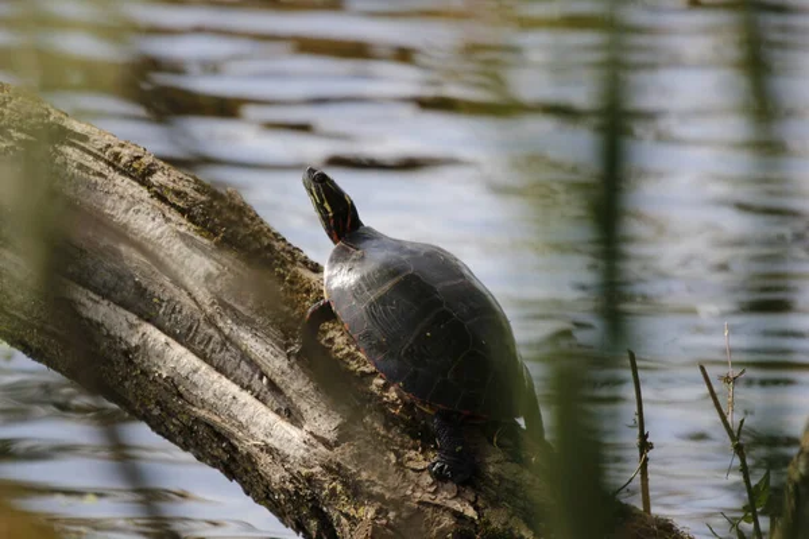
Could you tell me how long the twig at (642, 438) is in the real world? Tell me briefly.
I'd say 8.7 centimetres.
